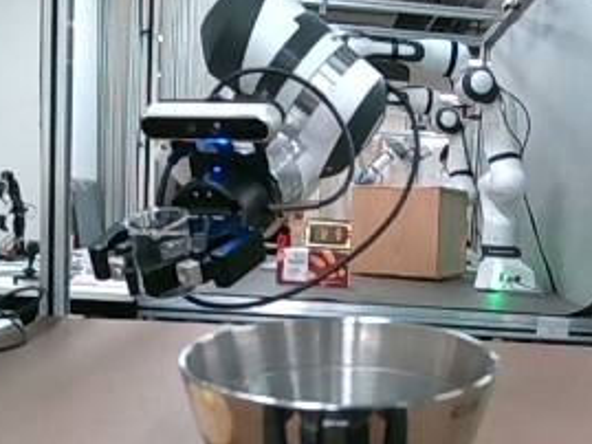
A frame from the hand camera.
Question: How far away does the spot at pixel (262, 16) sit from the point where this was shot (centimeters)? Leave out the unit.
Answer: 74.3

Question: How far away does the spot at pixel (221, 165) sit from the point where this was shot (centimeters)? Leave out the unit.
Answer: 65.3

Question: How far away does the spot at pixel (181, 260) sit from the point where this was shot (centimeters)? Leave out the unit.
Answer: 61.7

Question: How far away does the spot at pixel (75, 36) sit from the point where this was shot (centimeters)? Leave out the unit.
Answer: 155.2

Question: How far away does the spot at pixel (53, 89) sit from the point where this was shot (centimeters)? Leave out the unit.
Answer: 150.6

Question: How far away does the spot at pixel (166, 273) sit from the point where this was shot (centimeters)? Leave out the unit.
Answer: 61.4

